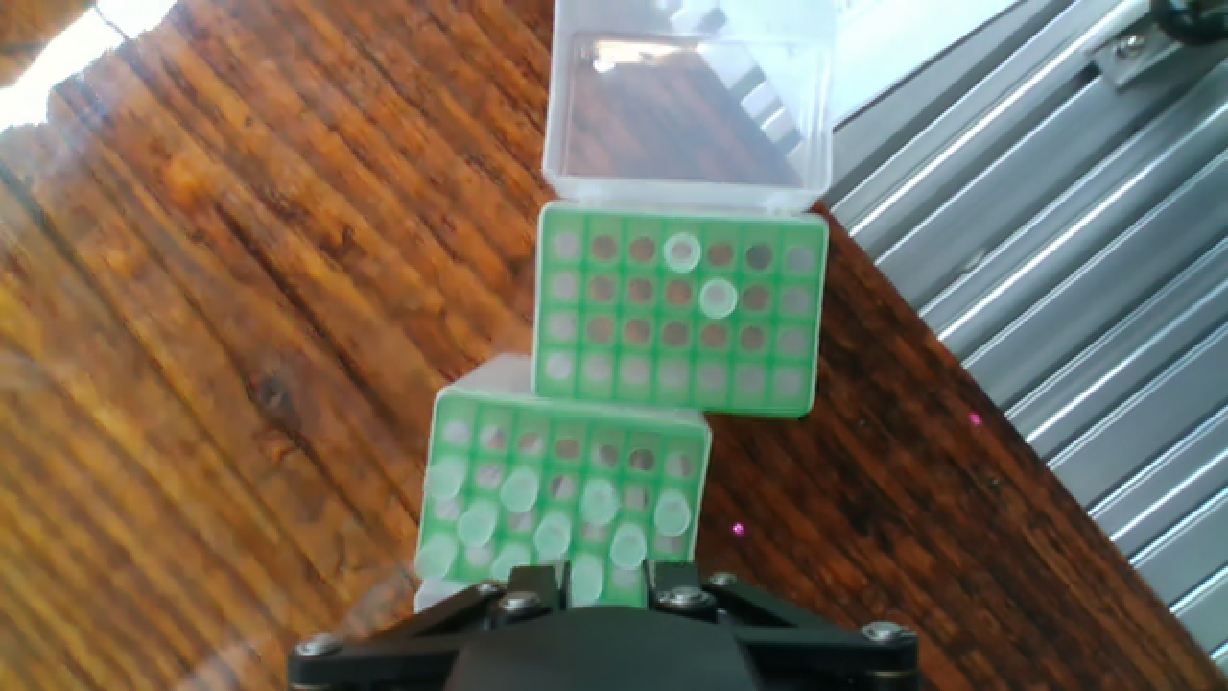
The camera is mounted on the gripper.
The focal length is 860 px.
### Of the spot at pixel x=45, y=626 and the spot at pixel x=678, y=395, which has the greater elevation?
spot at pixel x=678, y=395

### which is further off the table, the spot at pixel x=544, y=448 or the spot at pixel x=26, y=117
spot at pixel x=544, y=448

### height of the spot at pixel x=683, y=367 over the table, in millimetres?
135

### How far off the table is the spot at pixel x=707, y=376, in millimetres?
135

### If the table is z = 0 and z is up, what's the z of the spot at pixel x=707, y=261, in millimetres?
132

